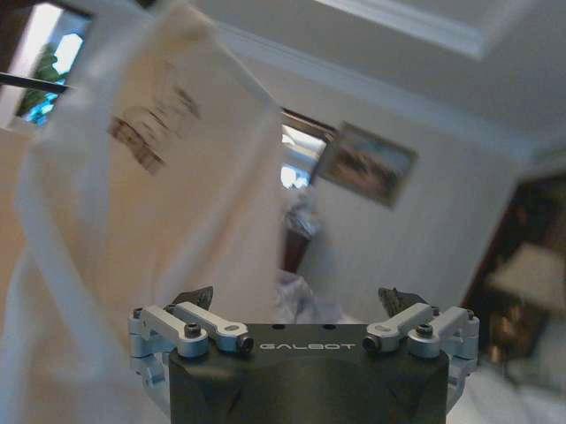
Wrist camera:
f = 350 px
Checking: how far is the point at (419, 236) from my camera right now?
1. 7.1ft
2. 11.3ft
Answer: 2. 11.3ft
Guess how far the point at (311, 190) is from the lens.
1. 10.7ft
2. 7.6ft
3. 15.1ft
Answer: 1. 10.7ft
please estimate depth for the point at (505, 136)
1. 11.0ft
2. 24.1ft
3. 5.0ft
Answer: 1. 11.0ft
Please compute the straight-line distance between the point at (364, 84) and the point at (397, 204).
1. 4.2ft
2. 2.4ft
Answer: 1. 4.2ft
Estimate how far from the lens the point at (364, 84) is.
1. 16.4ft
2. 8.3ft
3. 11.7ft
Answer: 3. 11.7ft
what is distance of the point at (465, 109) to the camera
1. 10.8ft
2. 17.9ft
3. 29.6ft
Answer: 1. 10.8ft
